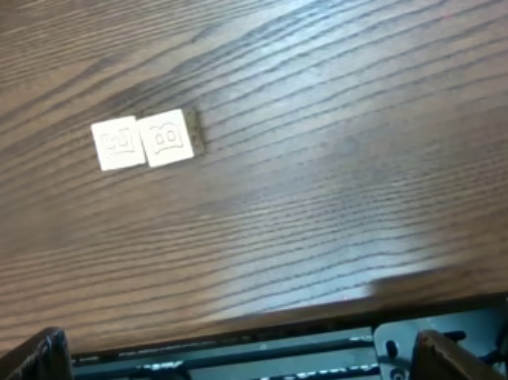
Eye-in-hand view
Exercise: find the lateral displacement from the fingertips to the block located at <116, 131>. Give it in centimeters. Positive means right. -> -7.6
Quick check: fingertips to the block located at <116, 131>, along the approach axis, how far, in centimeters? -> 22.0
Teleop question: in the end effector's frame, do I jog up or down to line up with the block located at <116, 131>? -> down
